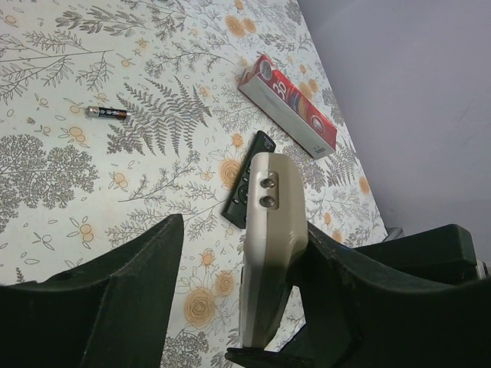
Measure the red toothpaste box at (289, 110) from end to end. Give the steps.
True size: about 19.7 cm
Opposite edges: (248, 68), (331, 152)
Apparent size = sqrt((331 - 248)^2 + (152 - 68)^2) = 118 px
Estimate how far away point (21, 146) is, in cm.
25.8
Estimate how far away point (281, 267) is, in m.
0.096
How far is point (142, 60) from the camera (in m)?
0.362
